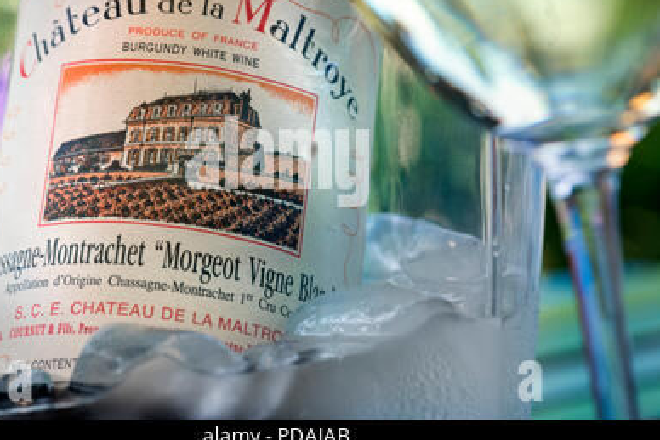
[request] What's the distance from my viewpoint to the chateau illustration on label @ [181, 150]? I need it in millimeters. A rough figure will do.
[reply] 351 millimetres
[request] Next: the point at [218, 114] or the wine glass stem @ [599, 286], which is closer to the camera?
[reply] the wine glass stem @ [599, 286]
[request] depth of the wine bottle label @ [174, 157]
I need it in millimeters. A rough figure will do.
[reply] 351 millimetres
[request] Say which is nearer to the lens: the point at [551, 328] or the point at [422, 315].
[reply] the point at [422, 315]
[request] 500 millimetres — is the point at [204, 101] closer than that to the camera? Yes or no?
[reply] yes
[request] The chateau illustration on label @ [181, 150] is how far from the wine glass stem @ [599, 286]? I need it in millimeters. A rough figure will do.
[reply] 123 millimetres
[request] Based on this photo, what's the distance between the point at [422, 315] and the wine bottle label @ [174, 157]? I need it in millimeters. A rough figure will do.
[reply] 84 millimetres
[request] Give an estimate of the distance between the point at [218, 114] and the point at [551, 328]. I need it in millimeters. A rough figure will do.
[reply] 160 millimetres
